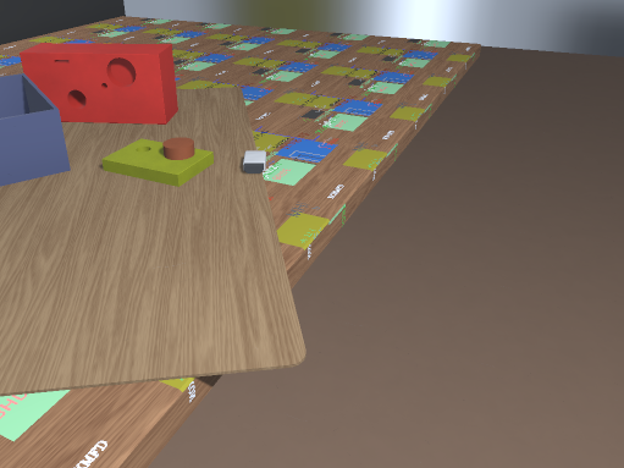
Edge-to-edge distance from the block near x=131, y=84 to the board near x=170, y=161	9.1 cm
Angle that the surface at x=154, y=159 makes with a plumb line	90°
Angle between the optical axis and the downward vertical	60°
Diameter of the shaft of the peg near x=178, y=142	3.5 cm
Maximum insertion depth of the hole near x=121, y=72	1.4 cm
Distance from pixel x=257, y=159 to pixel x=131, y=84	23.9 cm
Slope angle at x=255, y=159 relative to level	3°
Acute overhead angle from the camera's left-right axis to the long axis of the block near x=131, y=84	4°
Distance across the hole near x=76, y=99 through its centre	2.7 cm
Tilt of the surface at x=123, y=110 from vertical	0°
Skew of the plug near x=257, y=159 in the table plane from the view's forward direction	2°
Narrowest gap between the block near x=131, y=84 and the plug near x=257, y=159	17.3 cm
